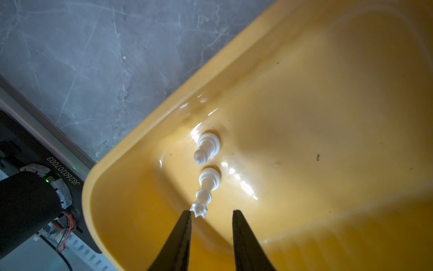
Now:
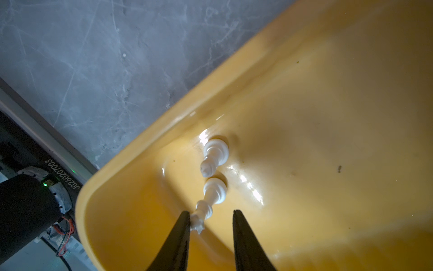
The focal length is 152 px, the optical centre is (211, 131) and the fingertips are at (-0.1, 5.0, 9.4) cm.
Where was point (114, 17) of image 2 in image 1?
[114, 23]
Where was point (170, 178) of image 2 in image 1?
[167, 171]
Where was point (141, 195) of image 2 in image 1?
[140, 186]
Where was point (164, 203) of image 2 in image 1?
[162, 194]
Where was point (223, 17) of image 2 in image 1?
[213, 24]
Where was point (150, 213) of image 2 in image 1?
[148, 203]
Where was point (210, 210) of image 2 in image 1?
[209, 196]
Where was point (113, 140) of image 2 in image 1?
[113, 136]
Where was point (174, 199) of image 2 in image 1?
[171, 191]
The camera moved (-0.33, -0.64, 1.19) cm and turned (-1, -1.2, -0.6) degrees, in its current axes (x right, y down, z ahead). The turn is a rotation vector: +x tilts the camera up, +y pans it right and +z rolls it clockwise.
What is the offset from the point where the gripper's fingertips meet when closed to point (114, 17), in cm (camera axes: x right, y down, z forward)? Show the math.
Match in image 1: (114, 23)
Lens distortion: small
Without the rotation = (114, 23) rotated by (1, 1.2, 0.6) degrees = (118, 19)
Shift in x = 118 − 114 = 4 px, too small to triangulate
Depth by eye ≈ 11.2 cm
Right of the camera ≈ -7.2 cm
Down from the camera ≈ -7.8 cm
From the fingertips = (right, down, depth) − fingertips = (-7.2, -7.8, 11.2) − (-0.1, 5.0, 9.4) = (-7.1, -12.8, 1.8) cm
Would closing now pinch that exact spot? no
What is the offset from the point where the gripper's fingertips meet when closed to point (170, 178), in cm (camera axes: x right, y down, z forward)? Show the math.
Match in image 1: (167, 171)
Lens distortion: small
Without the rotation = (167, 171) rotated by (1, 1.2, 0.6) degrees = (170, 168)
Shift in y = 168 − 178 = -10 px
Pixels from centre = 168 − 131 = 37 px
Depth = (focal length × move down − pixels from centre × move ahead) / shift = (152 × (-0.64) − 37 × 1.19) / (-10) = (-97.28 − 44.03) / (-10) = -141.31 / (-10) = 14.1 cm
Right of the camera ≈ -3.8 cm
Down from the camera ≈ 4.1 cm
From the fingertips = (right, down, depth) − fingertips = (-3.8, 4.1, 14.1) − (-0.1, 5.0, 9.4) = (-3.7, -0.9, 4.7) cm
Would closing now pinch that exact spot? no
